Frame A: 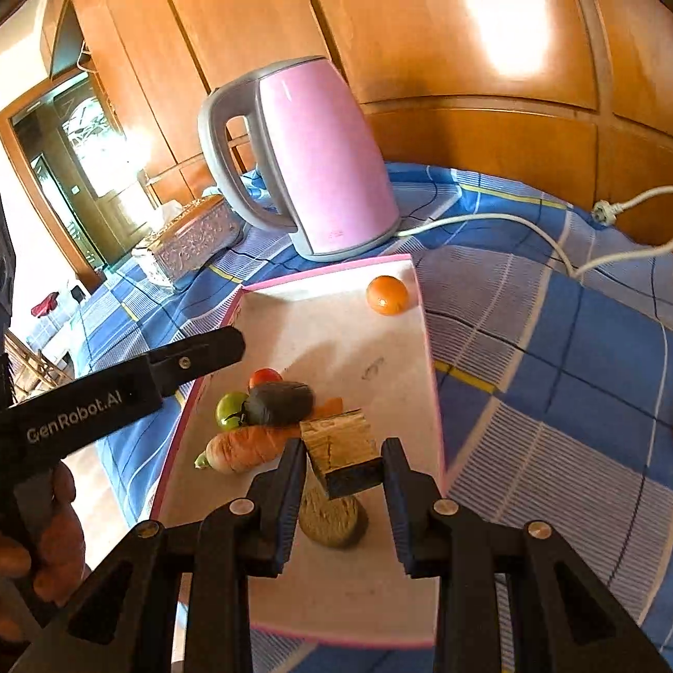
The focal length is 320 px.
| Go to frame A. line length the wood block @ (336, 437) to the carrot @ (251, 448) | 10.0 cm |
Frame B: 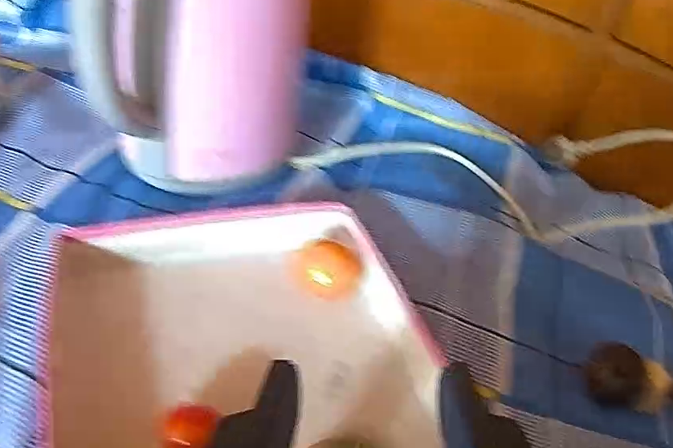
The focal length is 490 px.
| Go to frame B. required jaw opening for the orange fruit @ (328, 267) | 3.6 cm |
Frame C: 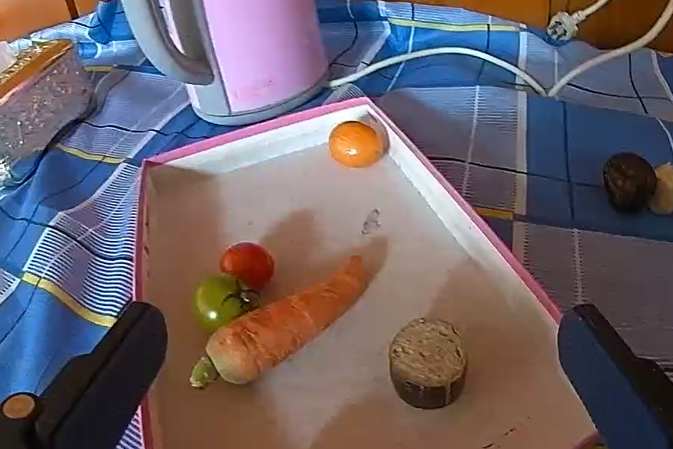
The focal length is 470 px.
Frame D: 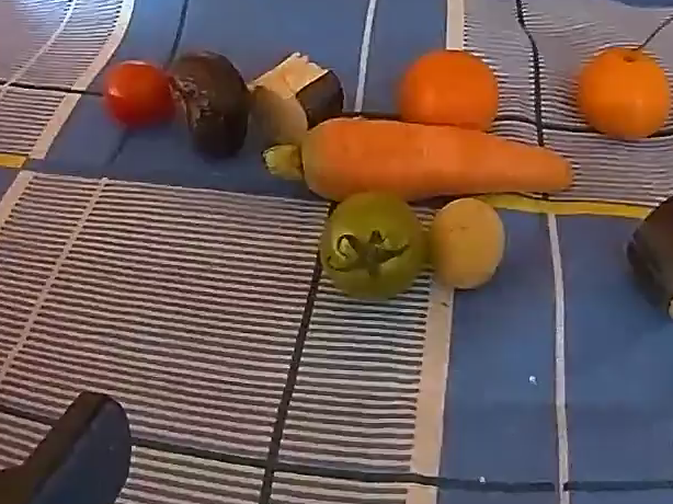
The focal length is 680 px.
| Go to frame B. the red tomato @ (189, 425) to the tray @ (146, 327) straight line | 7.9 cm |
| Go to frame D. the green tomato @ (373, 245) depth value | 19.3 cm |
